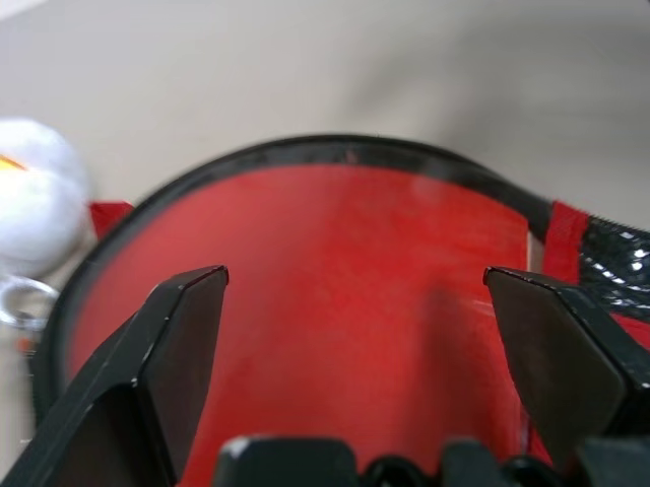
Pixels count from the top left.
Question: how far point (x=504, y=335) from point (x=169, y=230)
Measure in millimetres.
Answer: 137

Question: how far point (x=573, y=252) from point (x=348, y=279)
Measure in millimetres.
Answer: 80

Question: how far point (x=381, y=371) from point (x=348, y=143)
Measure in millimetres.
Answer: 115

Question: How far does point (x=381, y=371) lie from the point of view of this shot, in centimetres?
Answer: 11

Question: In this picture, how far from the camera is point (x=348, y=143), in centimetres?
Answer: 19

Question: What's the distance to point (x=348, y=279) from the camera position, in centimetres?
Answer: 14

